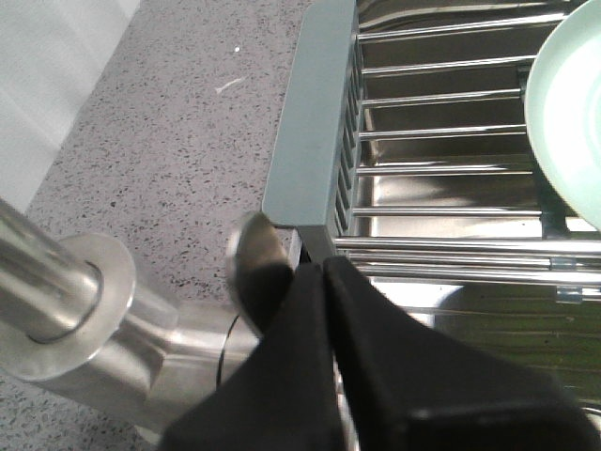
**Distance of the spot at (223, 135) from the lens? Use millimetres. A rough figure will do.**
About 292 mm

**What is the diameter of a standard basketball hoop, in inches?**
18 inches

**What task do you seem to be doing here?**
You seem to be reaching in beside a metal tap, perhaps to operate it or to handle dishes.

**Given the spot at (304, 169) and the spot at (251, 252), return the one closer to the camera.**
The spot at (251, 252)

**For this photo, is the spot at (278, 180) or the spot at (188, 105) closer to the camera?**
The spot at (278, 180)

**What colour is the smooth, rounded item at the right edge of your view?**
The rounded item is pale green.

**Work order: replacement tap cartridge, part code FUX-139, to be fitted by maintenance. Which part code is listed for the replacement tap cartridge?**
The part code listed is FUX-139.

**Please compute the straight-line distance between the spot at (251, 252) and the spot at (201, 37). Use millimetres. A rough figure will do.**
About 294 mm

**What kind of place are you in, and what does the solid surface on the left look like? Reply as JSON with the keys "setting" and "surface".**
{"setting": "kitchen sink area", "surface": "speckled grey countertop"}

